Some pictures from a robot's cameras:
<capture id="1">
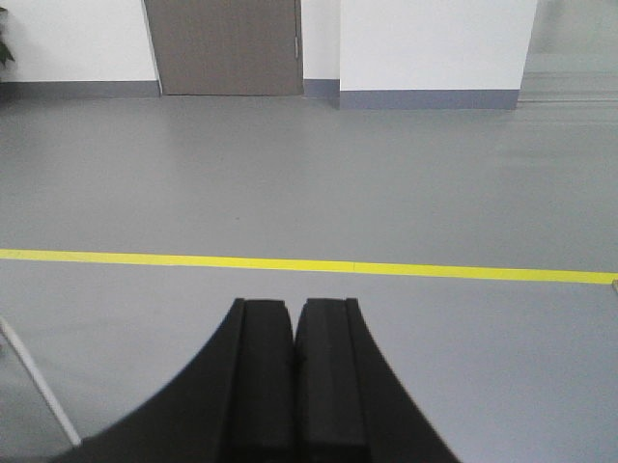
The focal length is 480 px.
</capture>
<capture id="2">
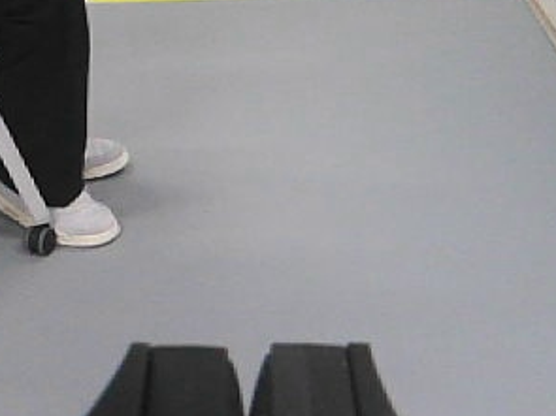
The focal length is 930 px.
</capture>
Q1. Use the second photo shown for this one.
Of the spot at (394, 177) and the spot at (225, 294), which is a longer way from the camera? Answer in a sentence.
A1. Between the spot at (394, 177) and the spot at (225, 294), the object deeper in the scene is the spot at (394, 177).

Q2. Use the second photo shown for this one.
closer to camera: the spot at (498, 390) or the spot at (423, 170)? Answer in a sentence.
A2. Looking at the spot at (498, 390) and the spot at (423, 170), the camera sits closer to the spot at (498, 390).

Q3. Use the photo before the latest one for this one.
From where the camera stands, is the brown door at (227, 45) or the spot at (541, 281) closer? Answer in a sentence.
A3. Weighing the brown door at (227, 45) against the spot at (541, 281) for camera distance, the nearer is the spot at (541, 281).

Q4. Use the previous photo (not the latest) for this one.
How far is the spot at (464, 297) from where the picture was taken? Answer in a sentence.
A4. The distance from the camera to the spot at (464, 297) is 1.38 metres.

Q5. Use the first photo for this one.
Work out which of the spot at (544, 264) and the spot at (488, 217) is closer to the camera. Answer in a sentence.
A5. Looking at the spot at (544, 264) and the spot at (488, 217), what sits nearer the lens is the spot at (544, 264).

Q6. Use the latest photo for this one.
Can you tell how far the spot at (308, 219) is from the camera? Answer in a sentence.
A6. The spot at (308, 219) has a depth from the camera of 1.73 metres.

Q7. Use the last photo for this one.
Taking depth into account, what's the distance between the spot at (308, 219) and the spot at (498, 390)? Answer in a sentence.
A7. A straight line from the spot at (308, 219) to the spot at (498, 390) would be 0.52 metres long.

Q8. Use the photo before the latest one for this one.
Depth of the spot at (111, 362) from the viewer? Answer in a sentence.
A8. The depth at the spot at (111, 362) is 1.27 metres.

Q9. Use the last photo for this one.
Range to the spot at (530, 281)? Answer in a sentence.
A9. The spot at (530, 281) lies at roughly 1.55 metres from the camera.

